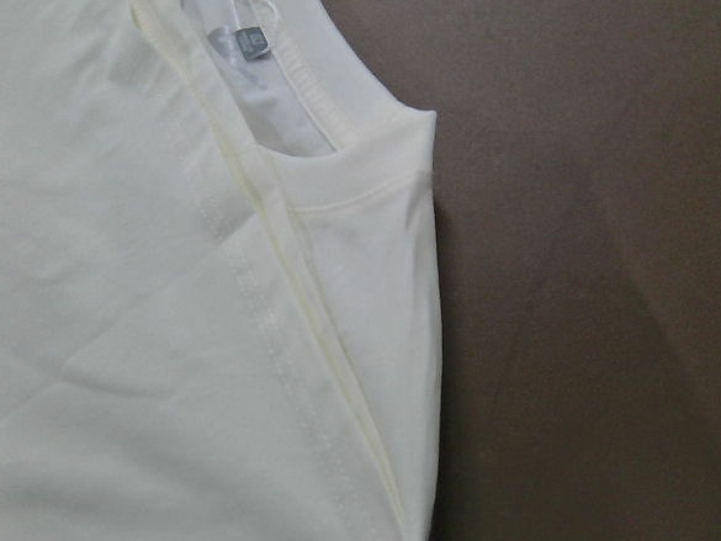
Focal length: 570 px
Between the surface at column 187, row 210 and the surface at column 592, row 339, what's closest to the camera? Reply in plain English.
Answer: The surface at column 592, row 339, it seems.
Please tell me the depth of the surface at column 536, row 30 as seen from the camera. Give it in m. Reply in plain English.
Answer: It's roughly 0.222 metres from the lens.
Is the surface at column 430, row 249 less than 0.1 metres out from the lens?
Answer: No.
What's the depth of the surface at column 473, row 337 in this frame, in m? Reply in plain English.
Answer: The surface at column 473, row 337 sits about 0.213 metres away.
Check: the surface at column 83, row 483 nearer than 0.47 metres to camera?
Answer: Yes.
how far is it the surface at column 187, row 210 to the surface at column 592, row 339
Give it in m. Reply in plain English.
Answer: Approximately 0.168 metres.
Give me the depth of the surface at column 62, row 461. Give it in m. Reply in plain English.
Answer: Somewhere near 0.235 metres.
